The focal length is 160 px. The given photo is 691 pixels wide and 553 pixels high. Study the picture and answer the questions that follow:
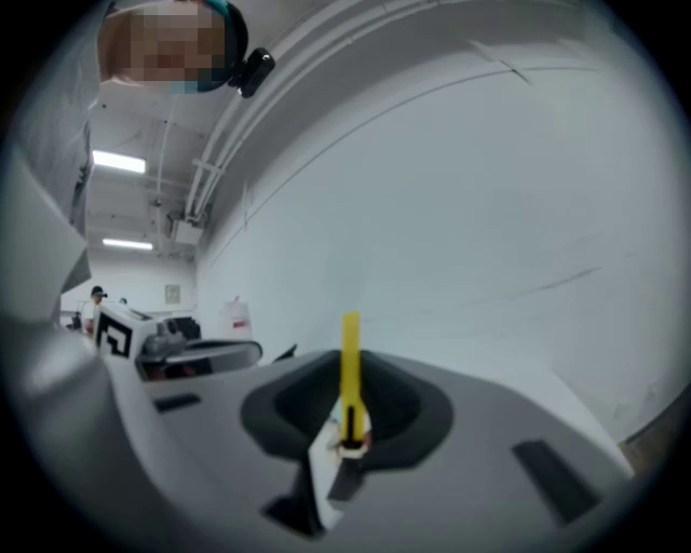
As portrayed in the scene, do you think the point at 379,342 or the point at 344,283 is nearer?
the point at 379,342

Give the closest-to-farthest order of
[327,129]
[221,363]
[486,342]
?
[221,363] < [486,342] < [327,129]

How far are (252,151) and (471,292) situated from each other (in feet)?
9.12

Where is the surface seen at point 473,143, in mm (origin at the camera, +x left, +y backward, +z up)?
(-528, -467, 534)

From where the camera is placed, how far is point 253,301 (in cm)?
134.5

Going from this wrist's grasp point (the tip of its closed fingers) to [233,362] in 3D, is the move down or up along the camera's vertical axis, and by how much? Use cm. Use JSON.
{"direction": "down", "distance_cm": 4.2}

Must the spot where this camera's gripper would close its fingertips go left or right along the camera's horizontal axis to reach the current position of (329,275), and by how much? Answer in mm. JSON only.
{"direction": "left", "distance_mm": 84}

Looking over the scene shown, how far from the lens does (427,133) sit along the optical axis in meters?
0.58

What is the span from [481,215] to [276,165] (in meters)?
1.66

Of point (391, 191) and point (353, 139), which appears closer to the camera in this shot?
point (391, 191)

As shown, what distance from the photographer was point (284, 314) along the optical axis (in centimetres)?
106.3

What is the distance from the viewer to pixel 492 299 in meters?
0.45

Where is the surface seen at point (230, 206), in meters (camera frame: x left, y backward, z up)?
(1.681, -1.964, 0.924)

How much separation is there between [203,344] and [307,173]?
1.14 metres

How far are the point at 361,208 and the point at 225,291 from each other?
2.08 meters

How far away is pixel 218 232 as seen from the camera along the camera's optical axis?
222.1cm

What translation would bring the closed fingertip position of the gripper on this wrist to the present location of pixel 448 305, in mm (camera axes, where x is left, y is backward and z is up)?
(-381, -429, -74)

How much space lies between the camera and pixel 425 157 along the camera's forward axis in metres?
0.59

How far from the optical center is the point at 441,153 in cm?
54.9

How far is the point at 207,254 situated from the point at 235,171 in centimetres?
173.8

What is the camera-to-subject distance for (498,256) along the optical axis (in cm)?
44.3

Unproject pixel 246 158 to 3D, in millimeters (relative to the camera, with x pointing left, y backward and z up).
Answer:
(1446, -1845, 1624)

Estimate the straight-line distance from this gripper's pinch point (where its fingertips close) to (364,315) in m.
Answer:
0.65

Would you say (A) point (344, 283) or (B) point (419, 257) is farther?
(A) point (344, 283)

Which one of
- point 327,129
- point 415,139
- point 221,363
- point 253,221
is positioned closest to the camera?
point 221,363

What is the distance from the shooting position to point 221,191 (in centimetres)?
230.2

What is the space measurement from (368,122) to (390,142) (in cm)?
24.5
